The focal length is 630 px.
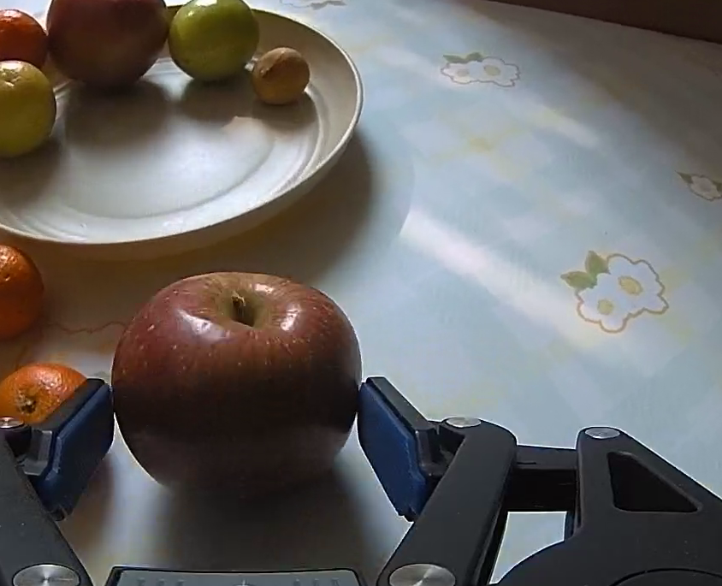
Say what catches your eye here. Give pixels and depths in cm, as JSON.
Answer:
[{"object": "floral tablecloth", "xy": [607, 203], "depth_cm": 27.6}, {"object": "small brown fruit", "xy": [281, 75], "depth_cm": 29.1}, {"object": "yellow-green citrus", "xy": [8, 108], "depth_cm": 24.8}, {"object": "mandarin", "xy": [8, 38], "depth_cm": 26.1}, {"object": "green fruit", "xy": [214, 36], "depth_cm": 29.1}, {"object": "red apple", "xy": [107, 31], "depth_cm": 27.6}]

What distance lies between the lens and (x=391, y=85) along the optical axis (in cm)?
33.0

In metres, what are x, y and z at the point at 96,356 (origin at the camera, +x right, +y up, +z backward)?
(-0.092, -0.023, -0.213)

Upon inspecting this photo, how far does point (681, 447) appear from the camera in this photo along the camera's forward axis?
0.654 ft

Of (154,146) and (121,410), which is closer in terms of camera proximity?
(121,410)

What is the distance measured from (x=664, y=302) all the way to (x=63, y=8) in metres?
0.306

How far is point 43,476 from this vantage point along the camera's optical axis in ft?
0.292

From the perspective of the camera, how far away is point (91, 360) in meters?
0.211

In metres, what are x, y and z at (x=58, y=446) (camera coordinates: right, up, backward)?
(-0.049, -0.027, -0.097)

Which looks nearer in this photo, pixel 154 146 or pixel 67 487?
pixel 67 487

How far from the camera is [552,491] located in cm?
9.3

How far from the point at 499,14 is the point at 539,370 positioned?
0.280 metres

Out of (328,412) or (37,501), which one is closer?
(37,501)

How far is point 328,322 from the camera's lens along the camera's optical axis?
14.3 centimetres

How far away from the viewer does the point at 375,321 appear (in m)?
0.230

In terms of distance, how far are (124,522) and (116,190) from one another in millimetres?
150

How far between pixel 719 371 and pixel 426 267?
12.5 centimetres

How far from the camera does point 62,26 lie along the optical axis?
274mm
